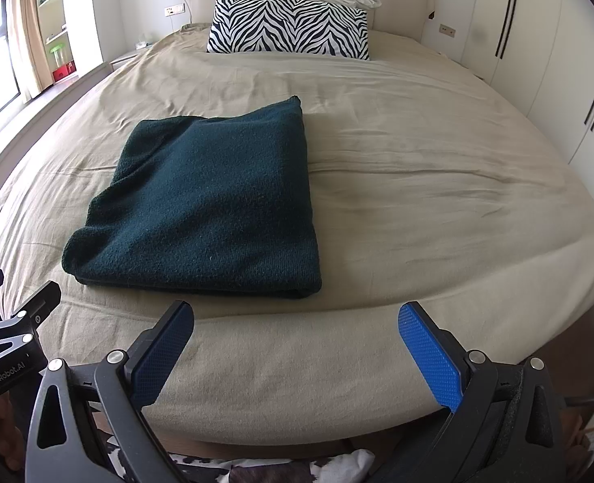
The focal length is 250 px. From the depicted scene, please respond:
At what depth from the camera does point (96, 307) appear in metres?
0.212

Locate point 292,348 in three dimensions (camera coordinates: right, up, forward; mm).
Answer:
(-4, -98, 215)

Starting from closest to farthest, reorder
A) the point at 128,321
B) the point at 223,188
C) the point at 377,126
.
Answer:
the point at 128,321 < the point at 223,188 < the point at 377,126

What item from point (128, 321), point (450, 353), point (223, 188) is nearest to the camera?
point (450, 353)

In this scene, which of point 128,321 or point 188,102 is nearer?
point 128,321

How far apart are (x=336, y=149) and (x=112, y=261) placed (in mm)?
349

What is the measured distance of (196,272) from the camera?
0.218m

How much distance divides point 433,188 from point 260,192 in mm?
267

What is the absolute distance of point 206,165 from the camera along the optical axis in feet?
0.969

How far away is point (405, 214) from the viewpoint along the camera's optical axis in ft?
1.004

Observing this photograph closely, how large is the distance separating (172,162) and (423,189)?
36.9 centimetres

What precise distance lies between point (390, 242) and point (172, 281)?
237 mm

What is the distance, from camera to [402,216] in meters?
0.303

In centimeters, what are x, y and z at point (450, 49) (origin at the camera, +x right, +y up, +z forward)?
(142.1, 177.0, 147.4)

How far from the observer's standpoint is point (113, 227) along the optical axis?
0.806ft

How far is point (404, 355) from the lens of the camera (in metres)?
0.210

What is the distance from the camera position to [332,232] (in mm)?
286

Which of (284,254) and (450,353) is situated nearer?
(450,353)

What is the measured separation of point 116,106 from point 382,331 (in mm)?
780

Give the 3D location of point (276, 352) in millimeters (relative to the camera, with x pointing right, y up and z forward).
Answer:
(-19, -100, 212)

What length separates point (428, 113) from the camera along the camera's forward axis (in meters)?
0.515

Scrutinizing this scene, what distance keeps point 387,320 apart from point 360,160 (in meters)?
0.244

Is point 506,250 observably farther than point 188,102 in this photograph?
No
